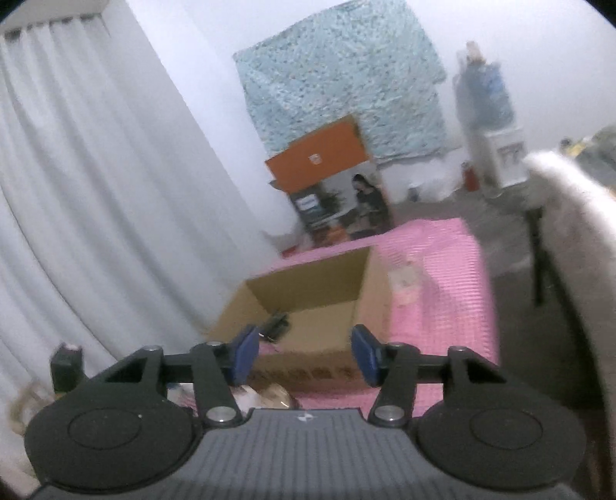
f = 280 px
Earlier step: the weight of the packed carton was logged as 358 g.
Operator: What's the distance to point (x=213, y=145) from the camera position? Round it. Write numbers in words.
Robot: sixty inches
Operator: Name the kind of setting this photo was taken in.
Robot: An indoor room
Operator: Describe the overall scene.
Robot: An open cardboard box with a dark object inside sits on a pink patterned cloth, with the black gripper in the foreground. Behind it is a box with an orange-brown panel and a picture on it, and a light blue patterned cloth hangs on the white wall. Pale curtains hang on the left, and a water dispenser with a blue bottle stands in the background on the right.
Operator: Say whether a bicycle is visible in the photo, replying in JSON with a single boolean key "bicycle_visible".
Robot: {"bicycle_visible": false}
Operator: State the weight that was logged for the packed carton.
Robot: The packed carton's weight was logged as 358 g.
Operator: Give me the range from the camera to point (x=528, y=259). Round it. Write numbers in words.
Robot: thirty-seven inches
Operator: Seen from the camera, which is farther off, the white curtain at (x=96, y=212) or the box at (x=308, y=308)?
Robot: the white curtain
